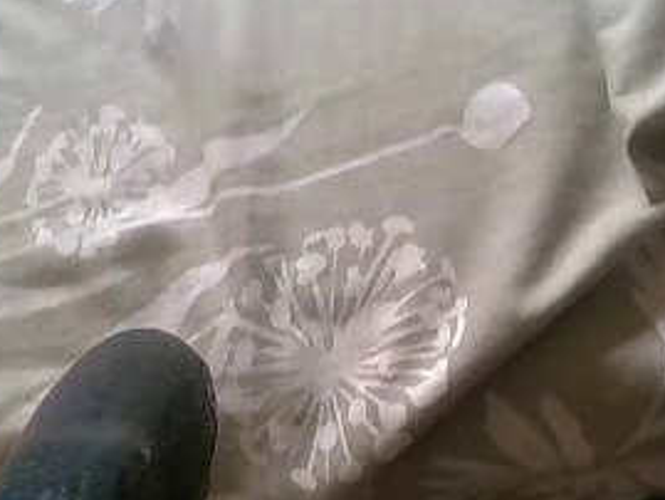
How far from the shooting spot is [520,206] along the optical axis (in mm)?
290

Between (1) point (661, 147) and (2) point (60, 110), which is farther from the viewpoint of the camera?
(2) point (60, 110)

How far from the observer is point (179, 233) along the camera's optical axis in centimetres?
33.8

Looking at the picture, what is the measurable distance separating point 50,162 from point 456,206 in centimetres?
15.8

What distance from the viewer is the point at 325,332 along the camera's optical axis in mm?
308

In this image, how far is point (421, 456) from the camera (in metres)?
0.31

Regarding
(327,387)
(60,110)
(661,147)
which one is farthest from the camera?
(60,110)

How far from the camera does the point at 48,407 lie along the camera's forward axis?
8.6 centimetres

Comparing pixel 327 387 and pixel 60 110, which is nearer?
pixel 327 387

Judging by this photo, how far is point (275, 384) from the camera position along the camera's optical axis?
312 millimetres

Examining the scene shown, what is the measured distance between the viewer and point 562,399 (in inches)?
11.42

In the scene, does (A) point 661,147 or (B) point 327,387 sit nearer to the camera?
(A) point 661,147

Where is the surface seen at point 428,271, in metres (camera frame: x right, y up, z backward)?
(0.028, -0.007, -0.298)

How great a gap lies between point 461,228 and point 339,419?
69 millimetres

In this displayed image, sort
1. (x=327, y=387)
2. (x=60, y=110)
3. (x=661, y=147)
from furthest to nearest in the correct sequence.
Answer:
1. (x=60, y=110)
2. (x=327, y=387)
3. (x=661, y=147)

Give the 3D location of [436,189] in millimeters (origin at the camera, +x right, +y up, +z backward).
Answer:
(31, 18, -303)

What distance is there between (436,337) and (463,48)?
0.09m

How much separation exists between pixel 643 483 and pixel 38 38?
0.907ft

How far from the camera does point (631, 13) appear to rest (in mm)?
286

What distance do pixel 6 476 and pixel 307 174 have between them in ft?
0.84

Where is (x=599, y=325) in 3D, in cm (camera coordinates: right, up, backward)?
(7.6, -2.2, -28.0)

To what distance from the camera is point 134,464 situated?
0.07 meters

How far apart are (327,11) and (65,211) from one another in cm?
11.6
